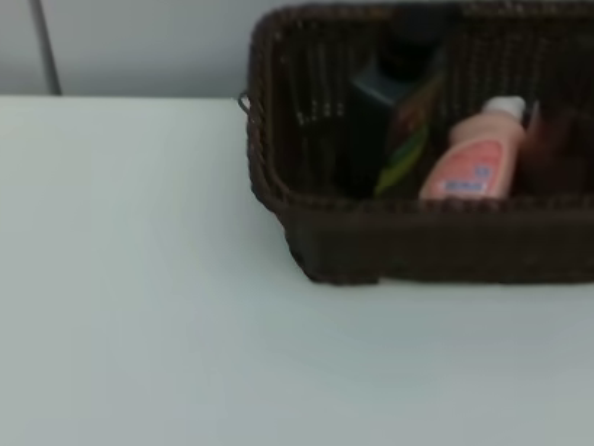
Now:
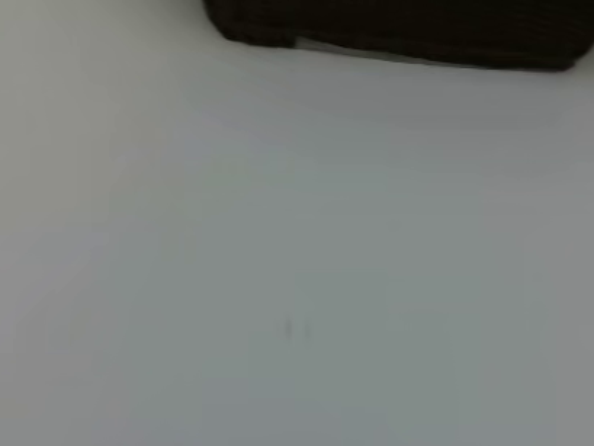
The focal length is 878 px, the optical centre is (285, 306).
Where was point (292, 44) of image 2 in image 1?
[375, 282]
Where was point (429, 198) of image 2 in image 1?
[518, 434]
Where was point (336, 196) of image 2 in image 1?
[426, 442]
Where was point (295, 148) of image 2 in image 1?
[384, 393]
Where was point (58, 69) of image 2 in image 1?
[164, 336]
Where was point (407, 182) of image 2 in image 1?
[495, 418]
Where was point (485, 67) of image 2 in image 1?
[566, 282]
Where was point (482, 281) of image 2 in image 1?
out of view
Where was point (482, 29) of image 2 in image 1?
[558, 260]
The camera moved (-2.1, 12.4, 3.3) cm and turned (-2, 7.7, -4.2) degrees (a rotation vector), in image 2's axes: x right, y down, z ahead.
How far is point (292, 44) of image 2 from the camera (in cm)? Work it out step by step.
Same point in image 1: (375, 282)
Lens distortion: small
Without the rotation = (375, 282) rotated by (2, -7.7, 4.2) degrees = (259, 254)
Parallax in y = 254 − 44 = 210 px
Pixels from centre = 254 − 306 = -52 px
Depth = (focal length × move down − pixels from centre × move ahead) / parallax = (878 × 12.4 − (-52) × 3.3) / 210 = (10887.2 − (-171.6)) / 210 = 11058.8 / 210 = 52.7 cm
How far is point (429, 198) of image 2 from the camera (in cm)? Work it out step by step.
Same point in image 1: (518, 434)
Lens distortion: small
Without the rotation = (518, 434) rotated by (2, -7.7, 4.2) degrees = (386, 412)
Parallax in y = 412 − 198 = 214 px
Pixels from centre = 412 − 306 = 106 px
Depth = (focal length × move down − pixels from centre × move ahead) / parallax = (878 × 12.4 − 106 × 3.3) / 214 = (10887.2 − 349.8) / 214 = 10537.4 / 214 = 49.2 cm
